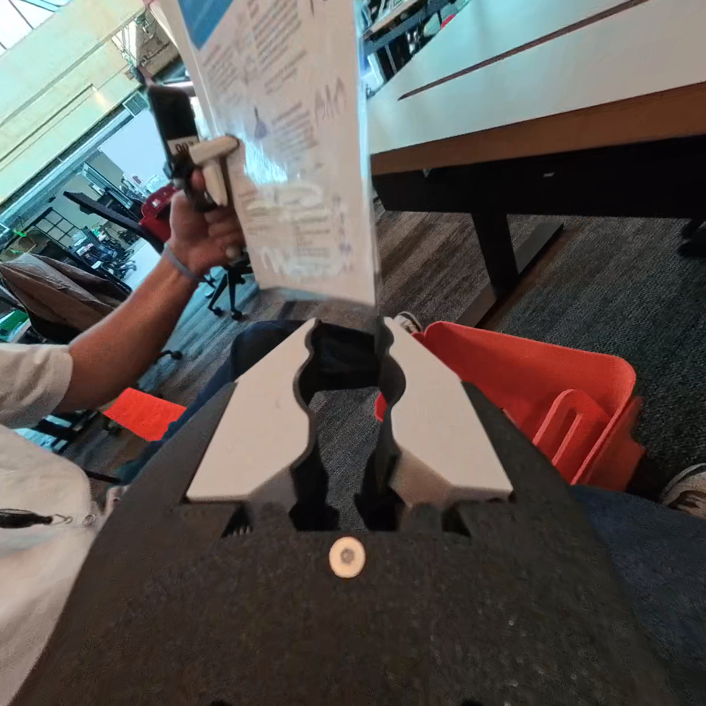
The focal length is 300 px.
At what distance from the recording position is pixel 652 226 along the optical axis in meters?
0.883

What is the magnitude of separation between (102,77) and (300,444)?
7.589m

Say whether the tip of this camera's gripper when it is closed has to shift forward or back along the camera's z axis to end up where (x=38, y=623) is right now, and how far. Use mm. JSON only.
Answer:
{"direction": "forward", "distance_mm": 62}

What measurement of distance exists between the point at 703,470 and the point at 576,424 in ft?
0.926

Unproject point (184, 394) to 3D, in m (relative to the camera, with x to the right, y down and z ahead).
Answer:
(-1.060, 0.260, 1.862)

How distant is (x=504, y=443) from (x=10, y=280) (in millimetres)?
2264

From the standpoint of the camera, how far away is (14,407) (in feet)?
1.163

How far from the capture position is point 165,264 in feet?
1.388

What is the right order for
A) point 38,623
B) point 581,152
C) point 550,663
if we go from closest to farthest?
point 550,663 < point 38,623 < point 581,152

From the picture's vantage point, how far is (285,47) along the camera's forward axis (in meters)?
0.203

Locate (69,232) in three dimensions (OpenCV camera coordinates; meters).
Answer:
(-4.365, -1.855, 4.563)

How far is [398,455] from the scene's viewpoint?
0.071 m

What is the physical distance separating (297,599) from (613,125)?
0.337 metres

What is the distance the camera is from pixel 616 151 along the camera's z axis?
27.0 cm

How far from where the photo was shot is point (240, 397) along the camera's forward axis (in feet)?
0.289

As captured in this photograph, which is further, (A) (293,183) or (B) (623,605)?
(A) (293,183)

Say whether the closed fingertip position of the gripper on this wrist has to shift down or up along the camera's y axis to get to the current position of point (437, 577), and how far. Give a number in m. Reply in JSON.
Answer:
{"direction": "down", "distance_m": 0.051}

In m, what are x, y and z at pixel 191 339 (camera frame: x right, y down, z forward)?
(-1.269, -0.103, 2.331)

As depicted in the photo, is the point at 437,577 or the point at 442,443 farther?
the point at 442,443

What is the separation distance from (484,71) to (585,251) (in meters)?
0.814

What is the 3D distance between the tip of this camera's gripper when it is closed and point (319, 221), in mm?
133

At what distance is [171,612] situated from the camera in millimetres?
44

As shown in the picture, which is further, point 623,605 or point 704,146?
point 704,146

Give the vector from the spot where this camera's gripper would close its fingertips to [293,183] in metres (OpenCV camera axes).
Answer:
(-0.050, -0.129, 0.099)

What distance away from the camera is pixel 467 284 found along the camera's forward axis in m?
1.141

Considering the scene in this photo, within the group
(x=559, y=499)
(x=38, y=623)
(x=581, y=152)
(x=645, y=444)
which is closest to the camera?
(x=559, y=499)

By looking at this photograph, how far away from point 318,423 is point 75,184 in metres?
6.435
